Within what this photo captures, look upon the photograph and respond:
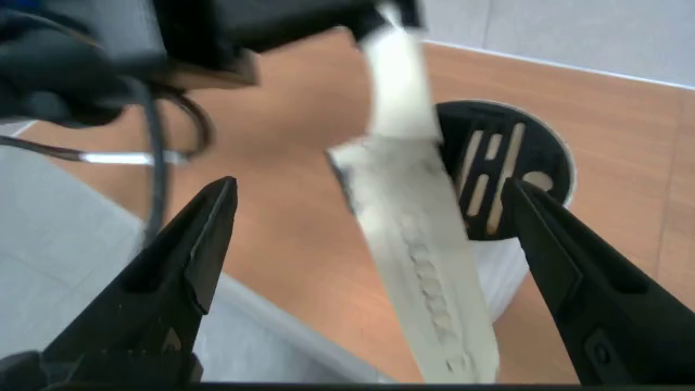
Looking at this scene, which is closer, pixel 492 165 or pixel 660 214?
pixel 492 165

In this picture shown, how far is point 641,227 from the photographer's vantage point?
0.437 metres

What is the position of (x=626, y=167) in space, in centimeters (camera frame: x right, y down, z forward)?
(39.2, -3.6, 49.3)

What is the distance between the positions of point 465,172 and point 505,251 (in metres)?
0.073

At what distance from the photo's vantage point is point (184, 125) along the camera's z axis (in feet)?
2.338

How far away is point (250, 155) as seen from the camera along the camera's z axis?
2.063 feet

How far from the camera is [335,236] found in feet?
1.619

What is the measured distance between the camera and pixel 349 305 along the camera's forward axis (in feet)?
1.403

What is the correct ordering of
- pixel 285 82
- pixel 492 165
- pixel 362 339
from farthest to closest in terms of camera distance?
pixel 285 82
pixel 362 339
pixel 492 165

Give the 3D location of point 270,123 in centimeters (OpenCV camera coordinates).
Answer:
(-14.2, -13.5, 68.0)

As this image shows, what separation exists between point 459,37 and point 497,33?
0.070 m

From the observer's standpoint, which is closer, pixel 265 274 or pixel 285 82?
pixel 265 274

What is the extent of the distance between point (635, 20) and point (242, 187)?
2.105ft

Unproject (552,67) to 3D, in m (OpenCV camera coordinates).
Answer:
(0.367, -0.224, 0.628)

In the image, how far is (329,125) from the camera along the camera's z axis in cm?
64.8

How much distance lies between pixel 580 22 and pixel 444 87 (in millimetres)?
223

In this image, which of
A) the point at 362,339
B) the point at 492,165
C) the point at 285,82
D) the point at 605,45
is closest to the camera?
the point at 492,165

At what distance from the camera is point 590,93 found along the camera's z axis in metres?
0.575

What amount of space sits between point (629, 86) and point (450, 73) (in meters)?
0.286

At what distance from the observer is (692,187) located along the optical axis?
462mm

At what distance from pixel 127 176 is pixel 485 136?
62.6 cm

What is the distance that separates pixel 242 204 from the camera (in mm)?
557

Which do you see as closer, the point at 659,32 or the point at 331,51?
the point at 659,32
